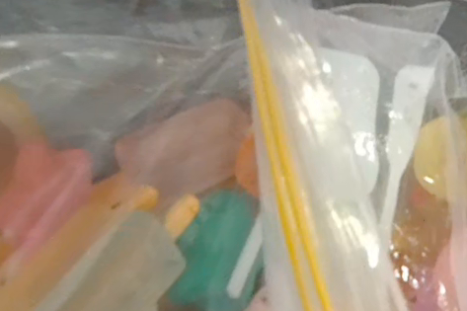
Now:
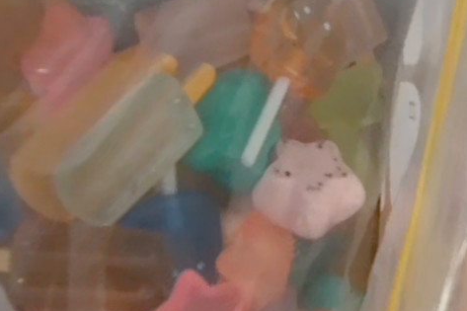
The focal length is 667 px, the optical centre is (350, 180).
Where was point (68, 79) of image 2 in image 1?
[41, 228]
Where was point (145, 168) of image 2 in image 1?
out of view
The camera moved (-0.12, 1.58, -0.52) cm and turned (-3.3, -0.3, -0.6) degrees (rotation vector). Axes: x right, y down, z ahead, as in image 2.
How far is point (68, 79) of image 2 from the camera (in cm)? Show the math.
Same point in image 1: (41, 228)
Lens distortion: small, but non-square pixels can throw off triangulation
Depth by eye ≈ 10.7 cm
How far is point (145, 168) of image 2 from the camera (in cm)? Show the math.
Same point in image 1: out of view, so can't triangulate
Depth by eye ≈ 11.4 cm
